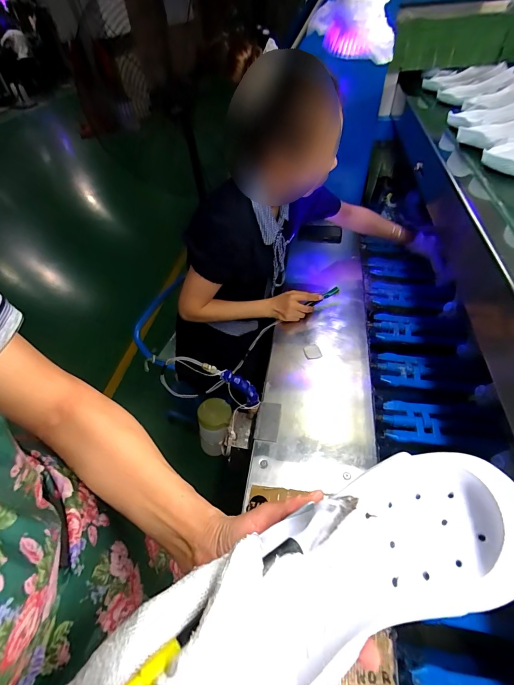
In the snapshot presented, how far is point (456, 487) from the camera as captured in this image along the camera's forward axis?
0.19 metres

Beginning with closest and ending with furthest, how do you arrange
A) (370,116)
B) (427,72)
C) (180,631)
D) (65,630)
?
1. (180,631)
2. (65,630)
3. (427,72)
4. (370,116)

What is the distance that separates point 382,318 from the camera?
2.865ft

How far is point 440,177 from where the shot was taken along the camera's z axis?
853 millimetres

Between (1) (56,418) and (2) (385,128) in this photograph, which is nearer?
(1) (56,418)

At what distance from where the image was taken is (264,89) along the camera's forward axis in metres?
0.70

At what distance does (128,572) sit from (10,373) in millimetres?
231

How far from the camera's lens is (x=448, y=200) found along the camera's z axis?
86.5 cm

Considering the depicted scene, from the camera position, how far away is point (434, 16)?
769 millimetres

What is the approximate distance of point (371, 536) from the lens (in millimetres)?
211

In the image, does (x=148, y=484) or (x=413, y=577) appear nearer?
(x=413, y=577)

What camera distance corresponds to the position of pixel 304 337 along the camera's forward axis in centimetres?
81.8

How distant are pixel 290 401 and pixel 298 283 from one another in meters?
0.54

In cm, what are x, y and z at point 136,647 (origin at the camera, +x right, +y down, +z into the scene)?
(-5.9, 14.9, 15.4)

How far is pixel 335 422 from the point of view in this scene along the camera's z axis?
0.66 meters

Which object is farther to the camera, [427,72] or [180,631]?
[427,72]

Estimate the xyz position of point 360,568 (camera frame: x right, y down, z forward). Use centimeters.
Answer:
(6.7, 14.6, 20.4)

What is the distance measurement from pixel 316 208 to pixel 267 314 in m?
0.37

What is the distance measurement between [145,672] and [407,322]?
88.0cm

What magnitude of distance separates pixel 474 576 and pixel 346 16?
0.71 m

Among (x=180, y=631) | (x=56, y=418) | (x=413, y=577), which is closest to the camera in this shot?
(x=180, y=631)

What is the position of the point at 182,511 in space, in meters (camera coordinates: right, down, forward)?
(-0.069, 0.157, 0.294)

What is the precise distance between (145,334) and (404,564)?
130.0 cm
